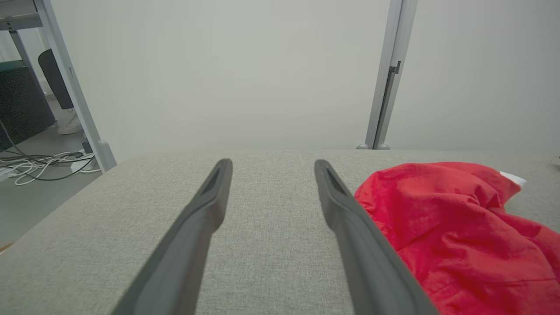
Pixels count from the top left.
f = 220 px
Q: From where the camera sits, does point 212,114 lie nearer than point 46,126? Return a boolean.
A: true
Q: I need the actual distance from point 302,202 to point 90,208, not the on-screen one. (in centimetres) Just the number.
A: 31.1
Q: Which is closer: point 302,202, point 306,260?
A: point 306,260
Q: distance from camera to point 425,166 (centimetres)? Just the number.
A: 22.3
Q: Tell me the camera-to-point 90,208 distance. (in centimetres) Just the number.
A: 30.5
